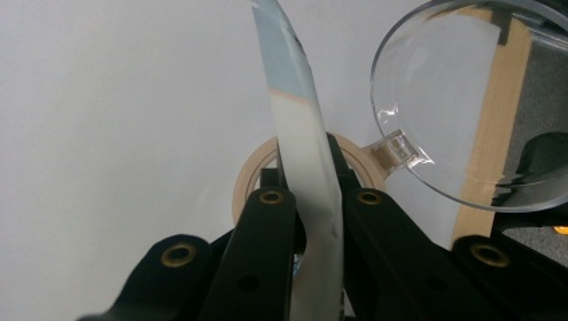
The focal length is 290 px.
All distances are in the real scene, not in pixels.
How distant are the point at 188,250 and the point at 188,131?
197 millimetres

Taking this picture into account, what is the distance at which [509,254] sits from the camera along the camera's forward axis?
0.060m

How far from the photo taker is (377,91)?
12.8 cm

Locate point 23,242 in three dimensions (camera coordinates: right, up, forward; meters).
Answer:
(-0.199, -0.063, 0.221)

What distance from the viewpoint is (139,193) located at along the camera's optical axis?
23.3cm

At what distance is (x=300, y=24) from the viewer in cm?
27.4

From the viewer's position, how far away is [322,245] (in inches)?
3.20

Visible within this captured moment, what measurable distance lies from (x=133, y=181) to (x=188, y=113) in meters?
0.072

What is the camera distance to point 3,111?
241 millimetres

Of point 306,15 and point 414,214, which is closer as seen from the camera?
point 414,214

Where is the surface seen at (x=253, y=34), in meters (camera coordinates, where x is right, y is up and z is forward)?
(-0.028, 0.117, 0.268)

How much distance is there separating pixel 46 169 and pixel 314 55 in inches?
9.68

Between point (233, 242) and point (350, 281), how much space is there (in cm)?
3.3

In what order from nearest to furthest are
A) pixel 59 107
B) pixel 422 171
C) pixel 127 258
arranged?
pixel 422 171, pixel 127 258, pixel 59 107

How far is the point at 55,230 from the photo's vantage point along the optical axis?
224 millimetres

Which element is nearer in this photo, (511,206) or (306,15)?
(511,206)

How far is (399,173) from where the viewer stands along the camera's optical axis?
0.818 feet

